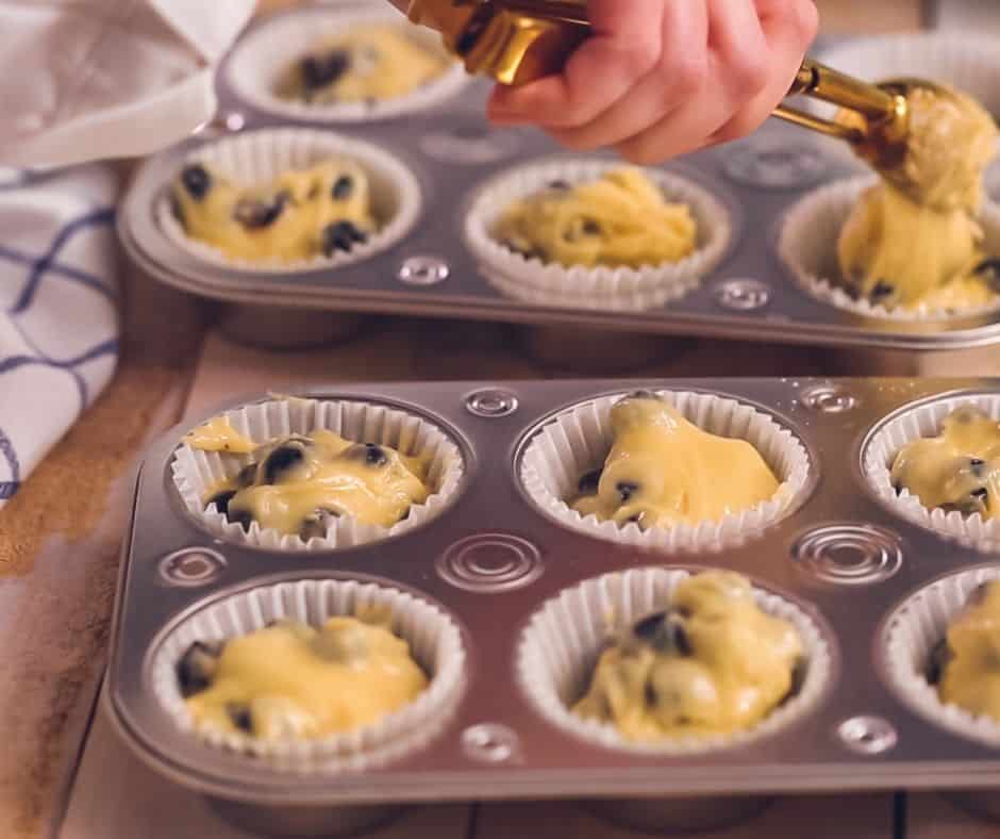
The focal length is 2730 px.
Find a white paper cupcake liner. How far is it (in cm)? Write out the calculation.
Position in the image: (619, 606)
Edges: (519, 646), (832, 674)
Apparent size = sqrt((832 - 519)**2 + (674 - 646)**2) = 314 px
Physical size ~ 6.9 cm
Distance = focal length * physical size / apparent size = 2730 * 6.9 / 314 = 60.0 cm
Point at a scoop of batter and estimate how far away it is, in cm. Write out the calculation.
Position in the image: (299, 678)
Edges: (182, 689), (420, 670)
Apparent size = sqrt((420 - 182)**2 + (689 - 670)**2) = 239 px
Physical size ~ 5.1 cm
Distance = focal length * physical size / apparent size = 2730 * 5.1 / 239 = 58.3 cm
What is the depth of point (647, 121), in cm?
62.8
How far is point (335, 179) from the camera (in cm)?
79.6
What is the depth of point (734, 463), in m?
0.650
